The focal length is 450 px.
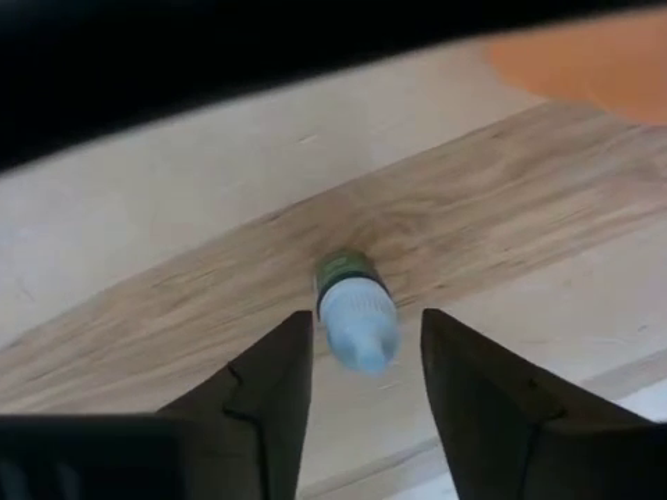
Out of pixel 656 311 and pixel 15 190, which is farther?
pixel 656 311

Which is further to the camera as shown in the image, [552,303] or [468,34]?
[552,303]

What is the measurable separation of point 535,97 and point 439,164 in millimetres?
32

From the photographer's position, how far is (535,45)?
0.399 ft

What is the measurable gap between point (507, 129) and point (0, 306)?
0.518 ft

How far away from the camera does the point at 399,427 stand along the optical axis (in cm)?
15.1

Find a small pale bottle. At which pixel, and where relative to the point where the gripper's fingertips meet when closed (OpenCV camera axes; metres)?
(355, 306), offset (-0.004, -0.008, -0.011)

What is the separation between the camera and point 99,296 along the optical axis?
13.4 centimetres

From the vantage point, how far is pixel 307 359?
9.1cm

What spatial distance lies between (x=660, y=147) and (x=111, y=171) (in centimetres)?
15.7

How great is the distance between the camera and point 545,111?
126 millimetres

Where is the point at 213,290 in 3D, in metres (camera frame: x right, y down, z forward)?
(-0.036, 0.012, 0.135)

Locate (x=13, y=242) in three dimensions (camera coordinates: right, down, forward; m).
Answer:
(-0.093, -0.002, 0.129)

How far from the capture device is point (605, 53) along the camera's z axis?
0.404 feet

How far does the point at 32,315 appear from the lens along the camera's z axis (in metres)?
0.135

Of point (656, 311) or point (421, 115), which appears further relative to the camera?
point (656, 311)

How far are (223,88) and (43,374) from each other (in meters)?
0.105

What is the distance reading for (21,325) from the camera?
0.444ft
